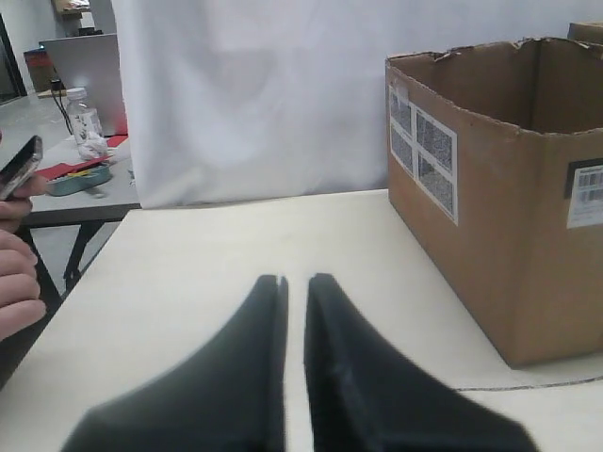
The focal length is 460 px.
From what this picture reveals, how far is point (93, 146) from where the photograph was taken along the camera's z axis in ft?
3.661

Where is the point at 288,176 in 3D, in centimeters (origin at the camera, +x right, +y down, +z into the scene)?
(-1.6, -4.3, 69.4)

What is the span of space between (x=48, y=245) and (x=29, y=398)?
0.806m

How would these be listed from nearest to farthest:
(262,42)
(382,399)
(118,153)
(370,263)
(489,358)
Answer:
(382,399) → (489,358) → (370,263) → (262,42) → (118,153)

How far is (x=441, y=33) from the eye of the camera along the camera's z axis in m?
0.627

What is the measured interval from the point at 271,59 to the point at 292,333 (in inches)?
22.61

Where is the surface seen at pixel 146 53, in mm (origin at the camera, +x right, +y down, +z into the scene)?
(-209, -208, 638)

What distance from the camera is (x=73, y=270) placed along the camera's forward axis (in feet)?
3.667

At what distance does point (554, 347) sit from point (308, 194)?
1.339 feet

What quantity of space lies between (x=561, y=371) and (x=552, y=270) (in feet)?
0.294

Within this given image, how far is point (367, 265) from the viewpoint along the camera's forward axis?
519 mm

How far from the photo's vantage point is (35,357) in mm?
445

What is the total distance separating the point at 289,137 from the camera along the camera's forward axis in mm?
669

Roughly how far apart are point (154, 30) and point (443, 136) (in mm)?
420

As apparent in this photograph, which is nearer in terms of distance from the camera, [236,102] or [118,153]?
[236,102]

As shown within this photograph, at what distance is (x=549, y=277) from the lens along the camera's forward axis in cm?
34.0

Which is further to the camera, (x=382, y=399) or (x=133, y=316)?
(x=133, y=316)

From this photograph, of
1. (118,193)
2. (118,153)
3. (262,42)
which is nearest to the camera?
(262,42)

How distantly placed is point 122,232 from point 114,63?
2.170 feet

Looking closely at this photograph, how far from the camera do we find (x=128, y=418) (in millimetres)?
54

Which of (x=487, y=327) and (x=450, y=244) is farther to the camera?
(x=450, y=244)

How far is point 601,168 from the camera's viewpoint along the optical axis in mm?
304

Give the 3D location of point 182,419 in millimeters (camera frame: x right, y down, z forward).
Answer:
(-14, 25, 54)
